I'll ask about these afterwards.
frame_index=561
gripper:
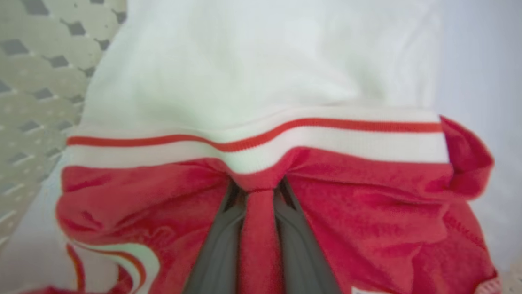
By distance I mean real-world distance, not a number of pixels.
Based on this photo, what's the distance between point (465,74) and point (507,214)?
roughly 0.151 metres
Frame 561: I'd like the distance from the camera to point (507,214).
Estimated at 0.220 metres.
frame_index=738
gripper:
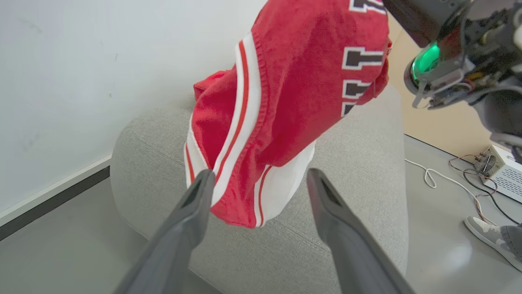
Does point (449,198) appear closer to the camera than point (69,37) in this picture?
No
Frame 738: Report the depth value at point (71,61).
0.473 metres or so.
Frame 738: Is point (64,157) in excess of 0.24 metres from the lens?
Yes
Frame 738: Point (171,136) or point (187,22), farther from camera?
point (187,22)
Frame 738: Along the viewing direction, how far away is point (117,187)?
The camera is 0.430 metres from point (117,187).
